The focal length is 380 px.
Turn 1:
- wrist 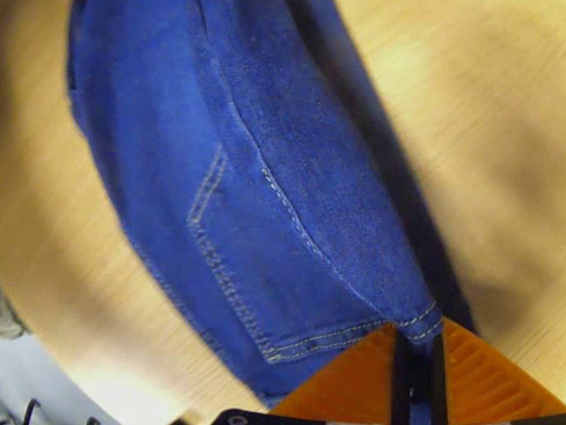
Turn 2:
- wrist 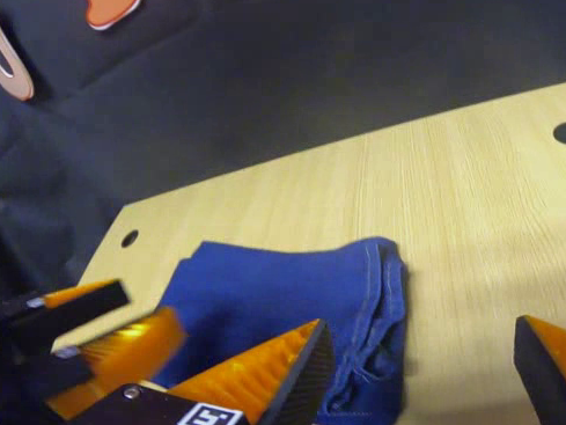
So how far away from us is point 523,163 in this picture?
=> 31.7 centimeters
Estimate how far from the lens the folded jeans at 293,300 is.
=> 34.4 centimeters
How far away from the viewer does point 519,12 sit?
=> 31.0 centimeters
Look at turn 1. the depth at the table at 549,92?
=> 16.4 centimeters
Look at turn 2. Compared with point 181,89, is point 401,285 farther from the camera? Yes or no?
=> No
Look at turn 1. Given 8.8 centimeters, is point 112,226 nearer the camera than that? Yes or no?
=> No
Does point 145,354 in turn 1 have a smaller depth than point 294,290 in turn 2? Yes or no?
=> Yes
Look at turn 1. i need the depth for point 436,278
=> 17.5 centimeters
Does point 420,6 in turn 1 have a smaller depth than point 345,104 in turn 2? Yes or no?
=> Yes
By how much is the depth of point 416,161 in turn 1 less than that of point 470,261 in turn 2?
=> 10.1 centimeters
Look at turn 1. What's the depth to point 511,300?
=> 16.6 centimeters
